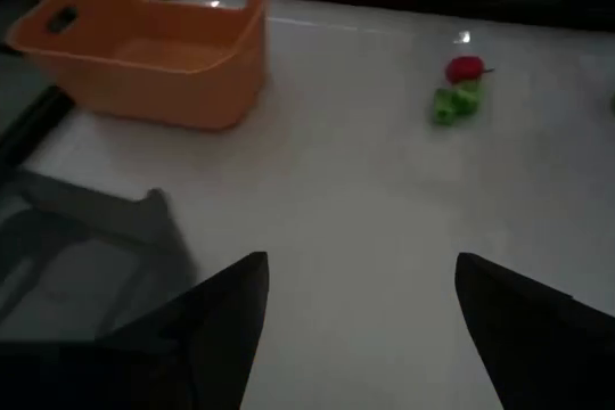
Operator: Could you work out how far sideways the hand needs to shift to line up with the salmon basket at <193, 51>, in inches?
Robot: 6.8in left.
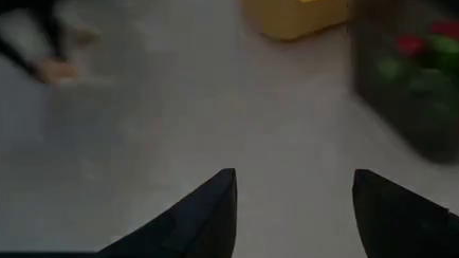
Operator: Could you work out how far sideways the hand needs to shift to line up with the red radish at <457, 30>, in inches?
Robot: 6.7in right.
